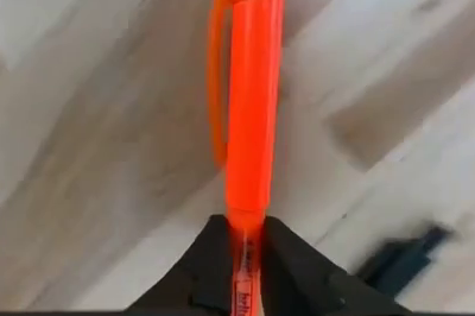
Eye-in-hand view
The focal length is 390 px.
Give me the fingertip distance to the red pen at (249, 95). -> 4.2 cm
